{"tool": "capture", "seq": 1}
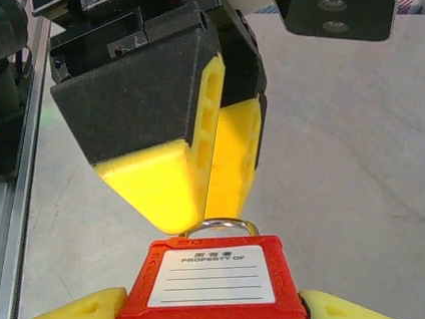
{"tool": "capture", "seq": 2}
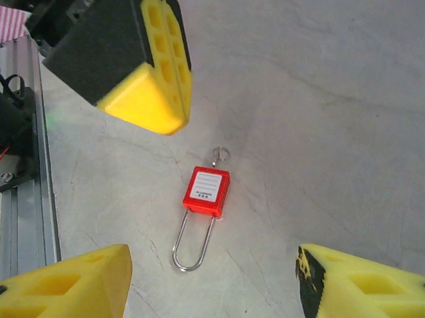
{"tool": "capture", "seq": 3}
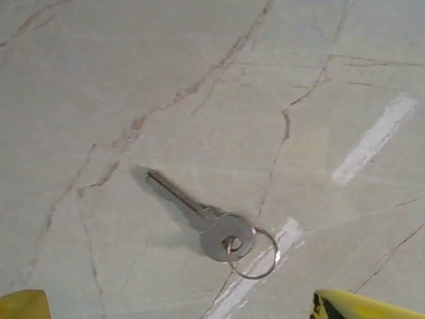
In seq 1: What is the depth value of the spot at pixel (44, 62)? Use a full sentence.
By my estimate, the spot at pixel (44, 62) is 523 millimeters from the camera.
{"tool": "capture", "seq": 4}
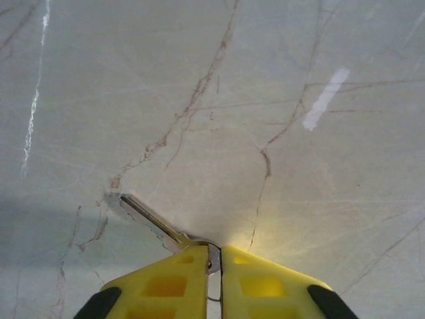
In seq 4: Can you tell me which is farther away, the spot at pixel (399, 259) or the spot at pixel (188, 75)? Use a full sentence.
Comparing the spot at pixel (188, 75) and the spot at pixel (399, 259), the more distant object is the spot at pixel (399, 259).
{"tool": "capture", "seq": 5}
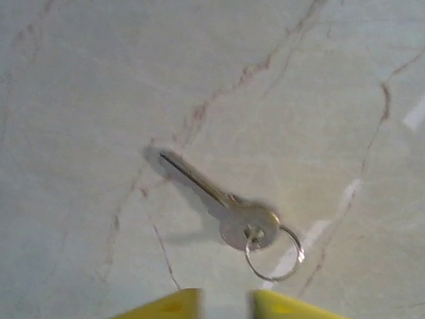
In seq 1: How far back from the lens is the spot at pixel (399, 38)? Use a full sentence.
The distance between the lens and the spot at pixel (399, 38) is 690 millimeters.
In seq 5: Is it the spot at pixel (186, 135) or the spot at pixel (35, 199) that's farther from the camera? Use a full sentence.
Checking the spot at pixel (186, 135) against the spot at pixel (35, 199), the farther from the camera turns out to be the spot at pixel (35, 199).
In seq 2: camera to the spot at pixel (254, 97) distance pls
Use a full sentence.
In camera coordinates, the spot at pixel (254, 97) has a depth of 357 millimeters.
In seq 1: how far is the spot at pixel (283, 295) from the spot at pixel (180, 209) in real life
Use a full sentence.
The spot at pixel (180, 209) and the spot at pixel (283, 295) are 59 millimeters apart.
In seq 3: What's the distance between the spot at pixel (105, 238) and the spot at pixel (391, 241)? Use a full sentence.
The estimated distance from the spot at pixel (391, 241) to the spot at pixel (105, 238) is 98 millimeters.
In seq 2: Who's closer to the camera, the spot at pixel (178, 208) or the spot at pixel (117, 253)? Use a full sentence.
In the comparison between the spot at pixel (178, 208) and the spot at pixel (117, 253), the closer to the camera is the spot at pixel (117, 253).
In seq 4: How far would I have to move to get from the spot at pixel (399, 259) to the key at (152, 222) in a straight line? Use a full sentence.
In the real scene, the spot at pixel (399, 259) and the key at (152, 222) are separated by 88 millimeters, point to point.
